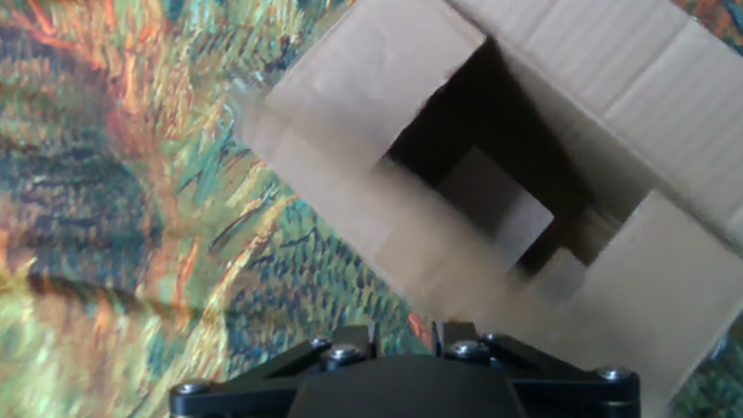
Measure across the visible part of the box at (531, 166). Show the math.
Real span ≈ 15.0 cm
Edges: (410, 299), (677, 8)
Span in the image = √((677 - 410)² + (299 - 8)²) = 395 px
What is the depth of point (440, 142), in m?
0.410
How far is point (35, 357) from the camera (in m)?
0.429
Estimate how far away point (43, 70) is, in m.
0.451
